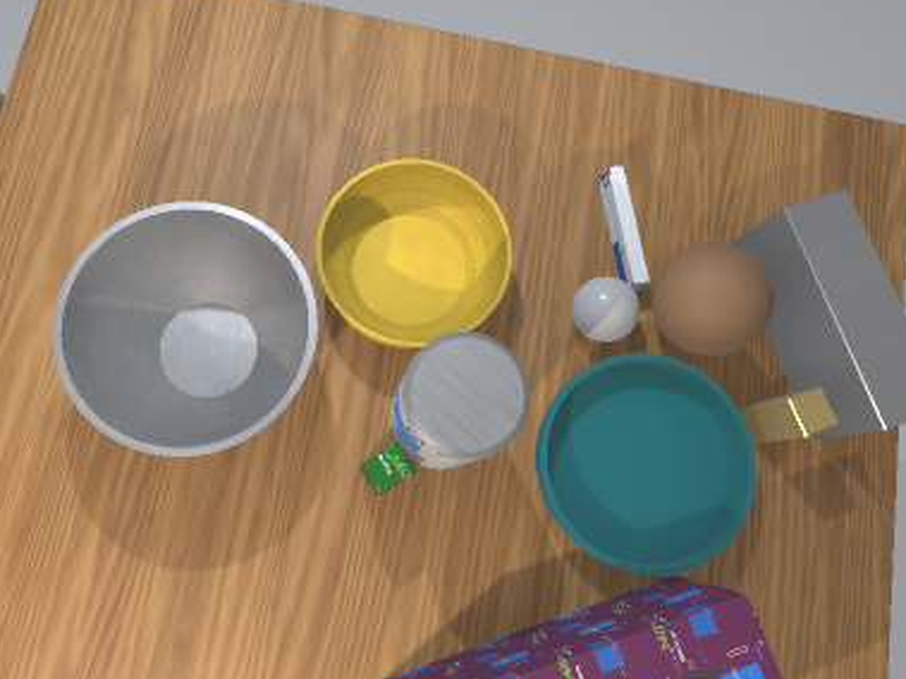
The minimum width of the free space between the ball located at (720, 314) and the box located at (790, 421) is 3.7 cm.
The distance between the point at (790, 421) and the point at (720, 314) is 7.8 cm.
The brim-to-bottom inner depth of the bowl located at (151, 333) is 7.4 cm.
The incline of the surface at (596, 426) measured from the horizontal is 0 deg.
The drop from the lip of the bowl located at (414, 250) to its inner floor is 4.0 cm.
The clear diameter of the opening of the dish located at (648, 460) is 12.8 cm.
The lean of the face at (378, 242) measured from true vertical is 89 deg.
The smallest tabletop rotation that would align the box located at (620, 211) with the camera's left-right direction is 80 deg.
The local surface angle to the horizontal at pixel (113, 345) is 57 deg.
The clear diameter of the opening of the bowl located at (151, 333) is 13.9 cm.
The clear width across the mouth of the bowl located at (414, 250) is 11.8 cm.
